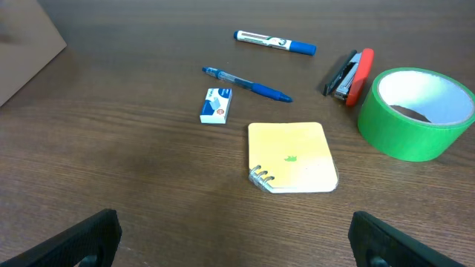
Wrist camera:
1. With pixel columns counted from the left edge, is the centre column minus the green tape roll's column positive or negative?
Negative.
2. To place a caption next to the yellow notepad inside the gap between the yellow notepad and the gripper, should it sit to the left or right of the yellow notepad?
Left.
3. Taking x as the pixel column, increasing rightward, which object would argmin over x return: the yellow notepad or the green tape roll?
The yellow notepad.
